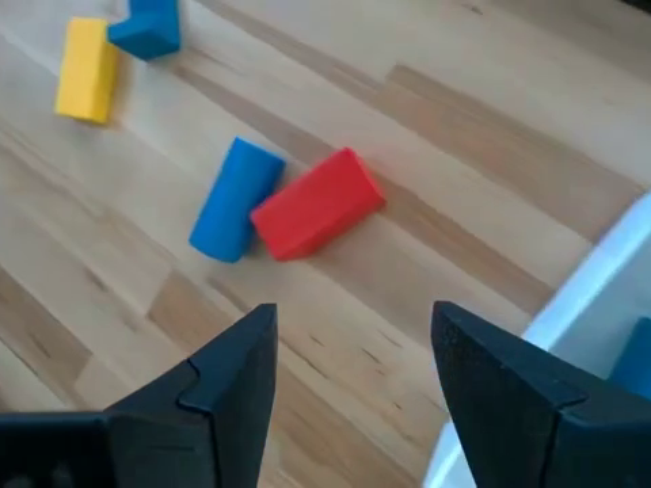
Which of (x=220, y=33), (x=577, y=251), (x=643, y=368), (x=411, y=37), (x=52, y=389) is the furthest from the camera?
(x=52, y=389)

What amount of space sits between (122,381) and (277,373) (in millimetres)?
108

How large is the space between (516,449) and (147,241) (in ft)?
0.83

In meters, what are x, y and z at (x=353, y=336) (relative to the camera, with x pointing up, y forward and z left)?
(-0.051, 0.240, -0.015)

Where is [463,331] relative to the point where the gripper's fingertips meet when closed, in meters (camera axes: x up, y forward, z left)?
(0.002, -0.022, -0.019)

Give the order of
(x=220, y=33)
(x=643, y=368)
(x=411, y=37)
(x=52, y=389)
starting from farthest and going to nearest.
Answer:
(x=52, y=389) → (x=220, y=33) → (x=411, y=37) → (x=643, y=368)

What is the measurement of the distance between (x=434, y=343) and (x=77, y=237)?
0.27 metres

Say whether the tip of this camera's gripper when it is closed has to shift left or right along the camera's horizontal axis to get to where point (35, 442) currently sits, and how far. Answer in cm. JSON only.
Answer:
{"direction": "left", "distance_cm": 3.3}

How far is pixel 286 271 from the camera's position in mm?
250

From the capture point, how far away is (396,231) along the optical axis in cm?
23.3

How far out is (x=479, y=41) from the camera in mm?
222

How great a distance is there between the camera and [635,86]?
203 millimetres

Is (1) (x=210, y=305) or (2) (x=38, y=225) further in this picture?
(2) (x=38, y=225)

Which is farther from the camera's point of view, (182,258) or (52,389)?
(52,389)

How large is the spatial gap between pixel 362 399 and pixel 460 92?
169mm

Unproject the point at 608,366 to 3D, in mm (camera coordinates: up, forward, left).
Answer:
(-57, 204, -131)

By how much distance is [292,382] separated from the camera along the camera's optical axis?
249 millimetres

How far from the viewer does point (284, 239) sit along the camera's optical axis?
218mm

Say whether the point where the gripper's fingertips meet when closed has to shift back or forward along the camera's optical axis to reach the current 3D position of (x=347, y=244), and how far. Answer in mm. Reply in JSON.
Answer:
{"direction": "forward", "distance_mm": 131}

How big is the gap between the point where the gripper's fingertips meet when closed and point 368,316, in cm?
13.1

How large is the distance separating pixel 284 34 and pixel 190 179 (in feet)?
0.33

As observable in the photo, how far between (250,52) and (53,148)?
0.506 feet

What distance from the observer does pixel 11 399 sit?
1.003 feet

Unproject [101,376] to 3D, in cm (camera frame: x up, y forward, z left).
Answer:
(-8.7, 28.5, 14.8)

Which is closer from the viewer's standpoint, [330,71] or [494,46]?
[494,46]

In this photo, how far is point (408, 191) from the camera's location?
0.759 ft

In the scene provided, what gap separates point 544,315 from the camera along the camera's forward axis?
8.37 inches
